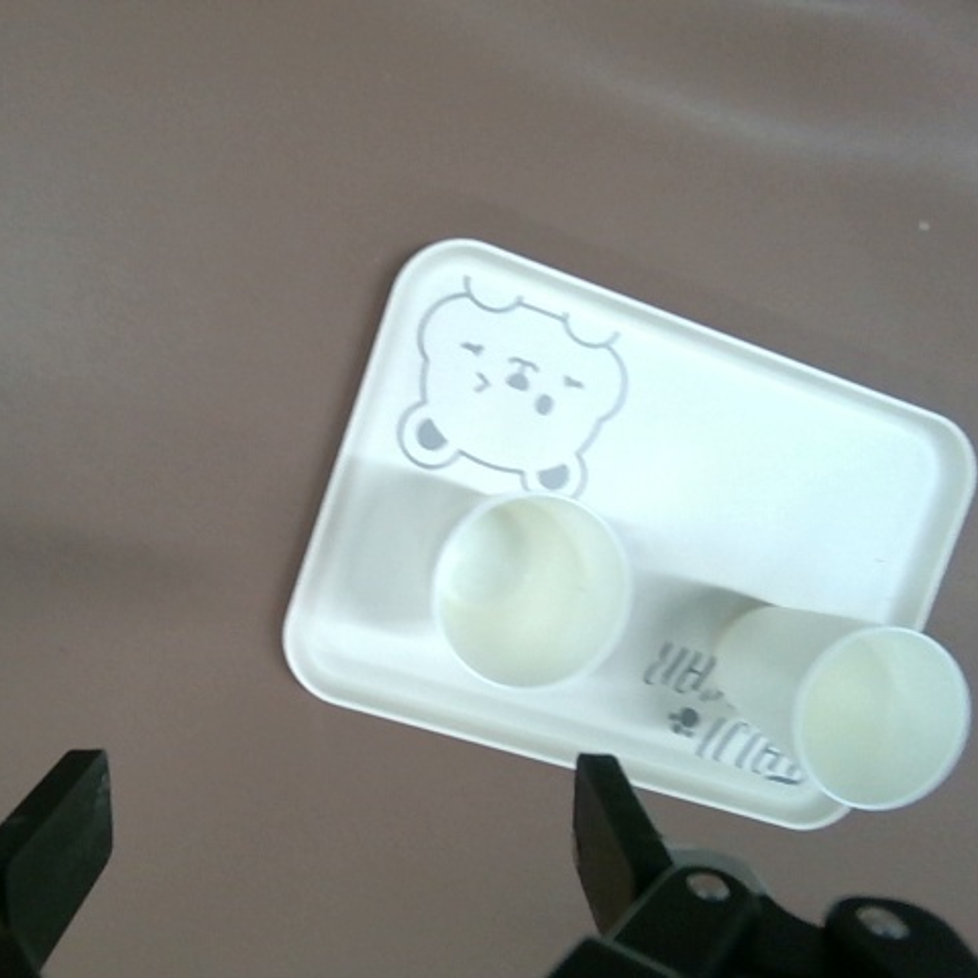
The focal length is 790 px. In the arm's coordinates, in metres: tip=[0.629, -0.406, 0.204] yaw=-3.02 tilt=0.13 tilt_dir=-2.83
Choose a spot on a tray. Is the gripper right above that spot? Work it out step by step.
Tray: at (758, 479)
Where the gripper would land: (315, 604)
Offset right in the image: about 0.220 m
Offset up in the image: about 0.054 m
Image right, in the arm's axes = (cos(yaw), sin(yaw)) = (cos(-3.02), sin(-3.02)) = (-0.993, -0.121)
Image up, in the arm's axes = (-sin(yaw), cos(yaw)) = (0.121, -0.993)
Move = offset right * image right + offset up * image up = 0.220 * (-0.993, -0.121) + 0.054 * (0.121, -0.993) = (-0.212, -0.080) m
Goal = tip + move = (0.629, -0.406) + (-0.212, -0.080) = (0.417, -0.486) m
Length of the move = sqrt((-0.212)^2 + (-0.080)^2) = 0.227 m
Lined up (within 0.02 m)? 0.227 >= 0.02, so no
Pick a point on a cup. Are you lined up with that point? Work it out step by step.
Cup: at (866, 701)
Where the gripper would land: (315, 604)
Offset right in the image: about 0.249 m
Offset up in the image: about -0.048 m
Image right, in the arm's axes = (cos(yaw), sin(yaw)) = (cos(-3.02), sin(-3.02)) = (-0.993, -0.121)
Image up, in the arm's axes = (-sin(yaw), cos(yaw)) = (0.121, -0.993)
Move = offset right * image right + offset up * image up = 0.249 * (-0.993, -0.121) + (-0.048) * (0.121, -0.993) = (-0.253, 0.018) m
Goal = tip + move = (0.629, -0.406) + (-0.253, 0.018) = (0.376, -0.388) m
Length of the move = sqrt((-0.253)^2 + 0.018^2) = 0.254 m
Lined up (within 0.02 m)? 0.254 >= 0.02, so no
